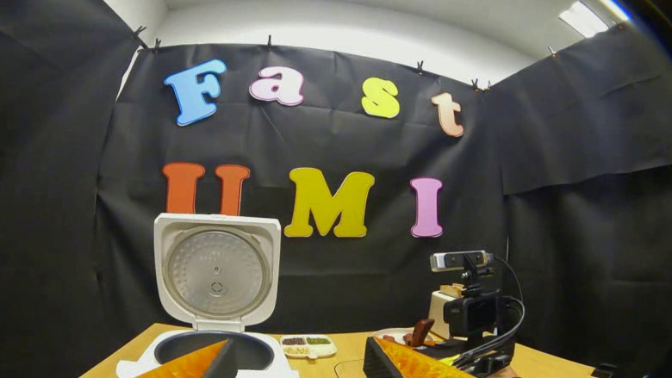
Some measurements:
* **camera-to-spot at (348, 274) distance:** 106cm.
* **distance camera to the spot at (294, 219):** 103cm.
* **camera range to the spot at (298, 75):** 115cm.
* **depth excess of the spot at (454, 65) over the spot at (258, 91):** 42cm.
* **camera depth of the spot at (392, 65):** 132cm.
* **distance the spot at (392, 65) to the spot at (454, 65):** 51cm.
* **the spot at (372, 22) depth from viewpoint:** 144cm.
